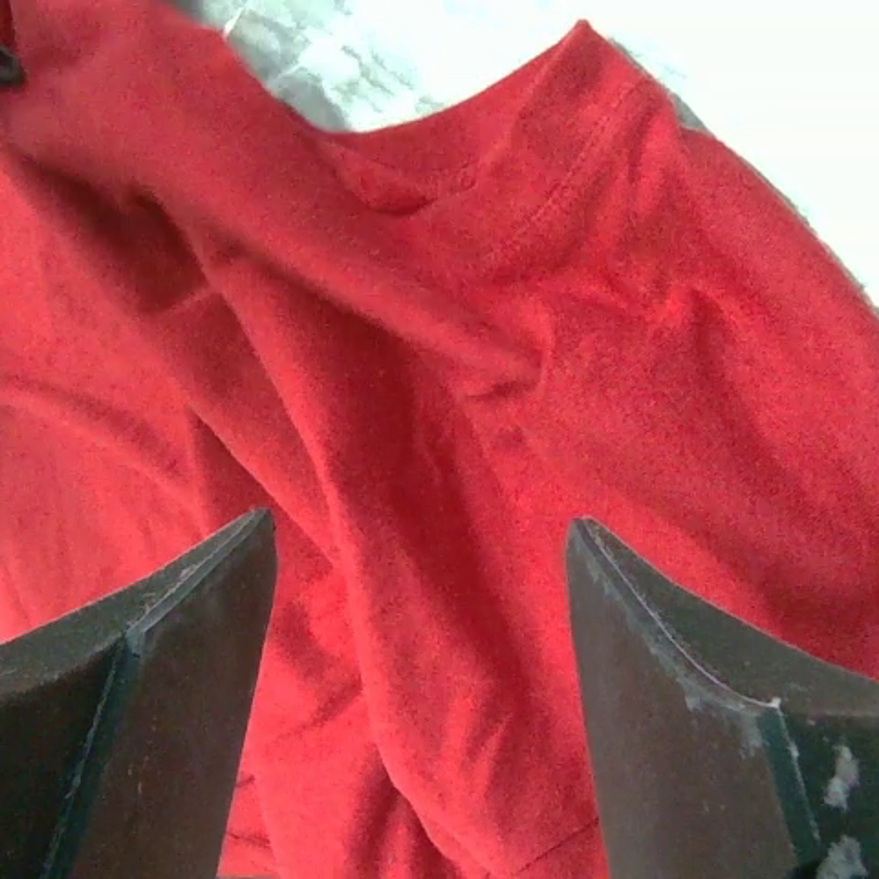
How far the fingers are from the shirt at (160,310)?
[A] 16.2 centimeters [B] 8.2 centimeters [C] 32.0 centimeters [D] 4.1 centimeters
[A]
